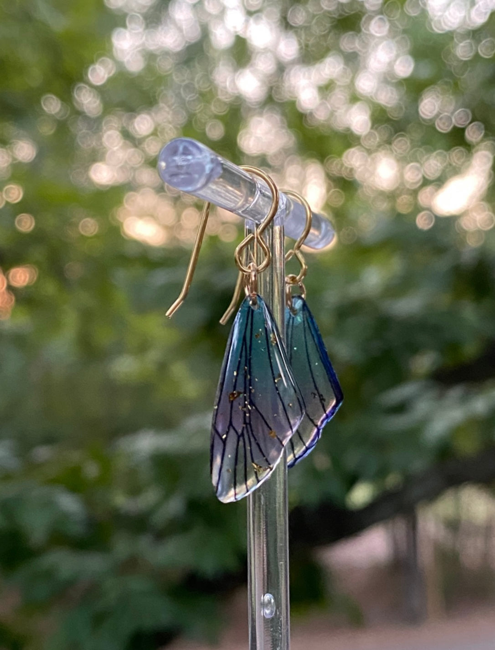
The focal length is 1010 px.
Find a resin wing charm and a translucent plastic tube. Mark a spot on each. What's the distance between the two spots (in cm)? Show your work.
Resin wing charm: pixel (251, 405), depth ≈ 12.2 cm
Translucent plastic tube: pixel (234, 189), depth ≈ 11.7 cm
Gap in the image plane ≈ 2.5 cm
Depth gap = 12.2 - 11.7 = 0.5 cm
Straight-line distance = √(gap in the image plane² + depth gap²) = √(2.5² + 0.5²) = 2.5 cm
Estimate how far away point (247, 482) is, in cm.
12.2
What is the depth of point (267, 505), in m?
0.131
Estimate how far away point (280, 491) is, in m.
0.131
